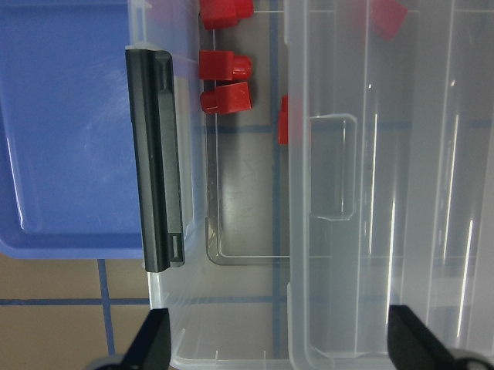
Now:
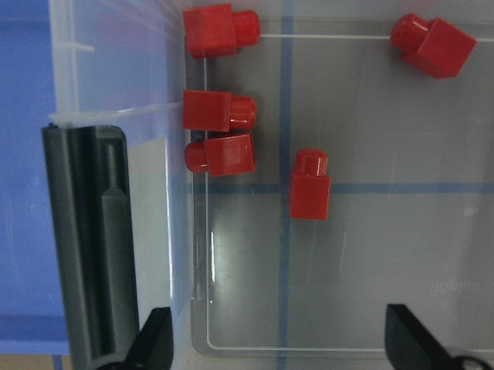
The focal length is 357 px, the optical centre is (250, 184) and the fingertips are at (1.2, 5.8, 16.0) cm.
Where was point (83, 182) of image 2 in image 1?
[151, 82]
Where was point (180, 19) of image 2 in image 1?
[196, 0]
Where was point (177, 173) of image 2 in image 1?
[195, 112]
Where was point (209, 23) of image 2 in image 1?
[217, 1]
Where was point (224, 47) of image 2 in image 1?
[227, 19]
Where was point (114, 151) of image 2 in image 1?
[166, 67]
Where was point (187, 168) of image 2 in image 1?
[202, 110]
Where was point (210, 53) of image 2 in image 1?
[217, 25]
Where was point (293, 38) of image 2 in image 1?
[278, 13]
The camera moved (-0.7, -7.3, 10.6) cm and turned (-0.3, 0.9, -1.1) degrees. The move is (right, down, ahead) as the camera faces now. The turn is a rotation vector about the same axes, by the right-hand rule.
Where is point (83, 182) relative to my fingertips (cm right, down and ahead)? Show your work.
Same point in image 1: (151, 82)
Lens distortion: small
Corrected for the turn = (151, 82) rotated by (0.3, -0.9, 1.1) degrees = (147, 78)
Shift in y = 78 - 182 = -104 px
Pixels from centre = 78 - 184 = -106 px
Depth = (focal length * move down - pixels from centre * move ahead) / shift = (357 * (-7.3) - (-106) * 10.6) / (-104) = (-2606.1 - (-1123.6)) / (-104) = -1482.5 / (-104) = 14.3 cm
Right of the camera = (x - centre x) * depth / focal length = (83 - 250) * 14.3 / 357 = -6.7 cm
Down from the camera = (y - centre y) * depth / focal length = (182 - 184) * 14.3 / 357 = -0.1 cm
Offset = (right, down, depth) - fingertips = (-6.7, -0.1, 14.3) - (1.2, 5.8, 16.0) = (-7.9, -5.9, -1.7) cm
If I closed now, would that point be between the fingertips? no
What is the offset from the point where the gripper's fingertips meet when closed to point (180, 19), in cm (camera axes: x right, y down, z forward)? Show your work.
Same point in image 1: (196, 0)
Lens distortion: small
Corrected for the turn = (196, 0) rotated by (0.3, -0.9, 1.1) degrees = (194, -4)
Shift in y = -4 - 19 = -23 px
Pixels from centre = -4 - 184 = -188 px
Depth = (focal length * move down - pixels from centre * move ahead) / shift = (357 * (-7.3) - (-188) * 10.6) / (-23) = (-2606.1 - (-1992.8)) / (-23) = -613.3 / (-23) = 26.7 cm
Right of the camera = (x - centre x) * depth / focal length = (180 - 250) * 26.7 / 357 = -5.2 cm
Down from the camera = (y - centre y) * depth / focal length = (19 - 184) * 26.7 / 357 = -12.3 cm
Offset = (right, down, depth) - fingertips = (-5.2, -12.3, 26.7) - (1.2, 5.8, 16.0) = (-6.4, -18.1, 10.7) cm
If I closed now, would that point be between the fingertips? no
